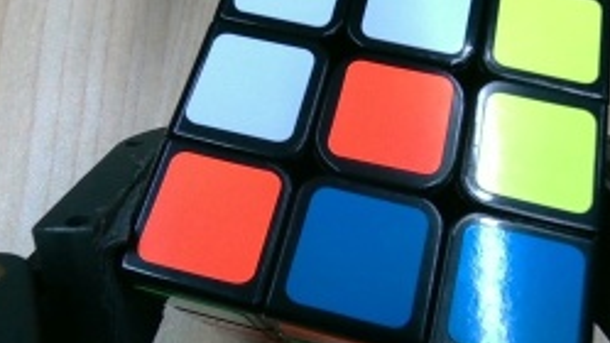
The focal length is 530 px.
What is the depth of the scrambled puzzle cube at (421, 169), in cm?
6.3
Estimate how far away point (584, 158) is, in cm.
6.3
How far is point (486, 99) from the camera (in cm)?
6.6
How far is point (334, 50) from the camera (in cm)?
6.9
